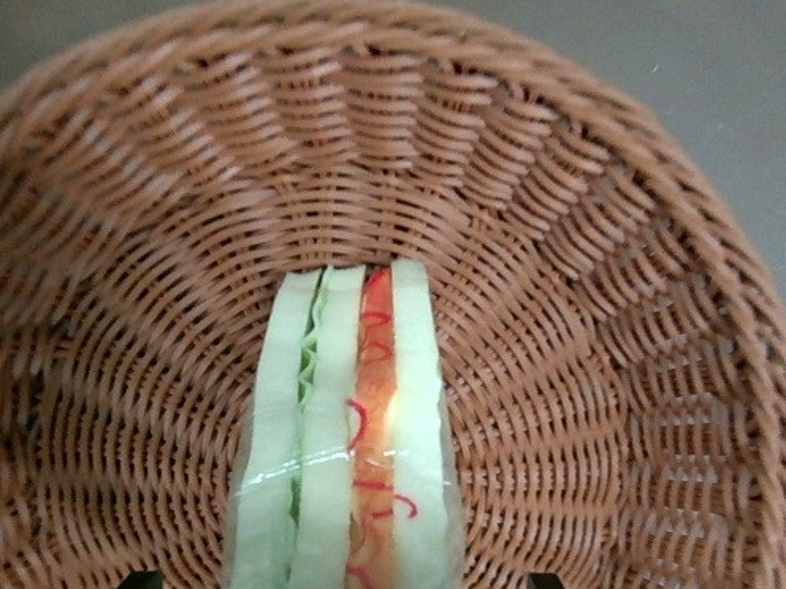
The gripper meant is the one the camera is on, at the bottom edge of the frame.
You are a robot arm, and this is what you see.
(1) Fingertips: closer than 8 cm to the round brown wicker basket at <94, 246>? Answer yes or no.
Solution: No
